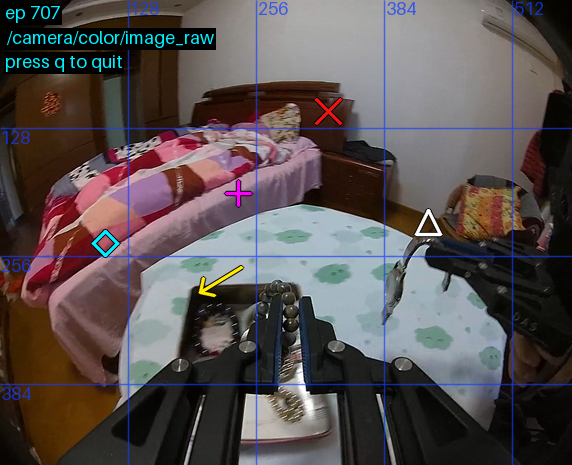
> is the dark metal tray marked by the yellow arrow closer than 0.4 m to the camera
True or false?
True.
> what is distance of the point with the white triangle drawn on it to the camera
1.7 m.
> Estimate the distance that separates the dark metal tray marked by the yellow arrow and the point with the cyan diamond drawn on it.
0.6 m.
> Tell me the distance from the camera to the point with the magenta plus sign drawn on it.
1.0 m.
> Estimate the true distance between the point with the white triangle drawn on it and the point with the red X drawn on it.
1.3 m.
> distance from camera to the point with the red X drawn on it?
1.5 m.
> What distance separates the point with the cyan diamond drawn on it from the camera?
0.6 m.
